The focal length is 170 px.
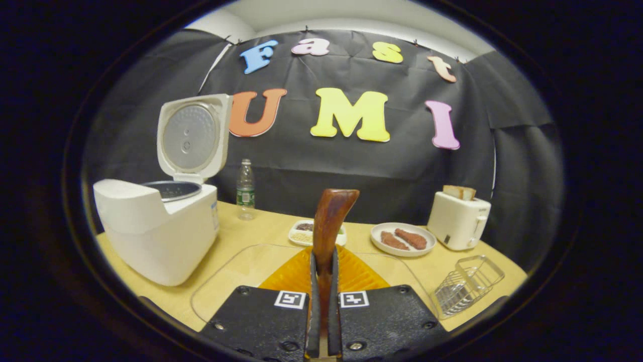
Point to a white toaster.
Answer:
[457, 220]

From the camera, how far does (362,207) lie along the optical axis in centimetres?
65.9

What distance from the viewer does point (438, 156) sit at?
59.7 centimetres

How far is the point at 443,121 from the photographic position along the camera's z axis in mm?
565

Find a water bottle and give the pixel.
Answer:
(245, 190)

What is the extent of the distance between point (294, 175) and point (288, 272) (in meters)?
0.605

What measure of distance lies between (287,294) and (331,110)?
743 millimetres

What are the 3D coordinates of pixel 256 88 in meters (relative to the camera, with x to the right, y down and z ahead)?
(-0.329, -0.545, 0.612)

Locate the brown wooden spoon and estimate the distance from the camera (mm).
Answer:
(329, 221), 107 mm

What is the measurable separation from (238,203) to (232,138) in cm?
38.9

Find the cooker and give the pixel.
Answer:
(161, 236)

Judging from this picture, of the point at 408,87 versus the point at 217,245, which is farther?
the point at 408,87

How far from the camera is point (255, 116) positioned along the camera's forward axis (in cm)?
63.9

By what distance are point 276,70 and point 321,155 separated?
593 mm

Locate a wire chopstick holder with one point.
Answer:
(467, 284)

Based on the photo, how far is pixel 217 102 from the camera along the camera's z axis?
0.858 feet

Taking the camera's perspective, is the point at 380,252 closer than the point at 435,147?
Yes

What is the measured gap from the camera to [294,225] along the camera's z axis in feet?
1.526

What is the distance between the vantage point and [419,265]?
0.277 meters

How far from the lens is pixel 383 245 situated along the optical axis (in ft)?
1.186

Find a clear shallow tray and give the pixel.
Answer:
(236, 274)

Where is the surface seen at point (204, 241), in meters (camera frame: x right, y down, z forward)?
(-0.216, 0.119, 0.215)

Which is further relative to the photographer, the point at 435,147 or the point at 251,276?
the point at 435,147
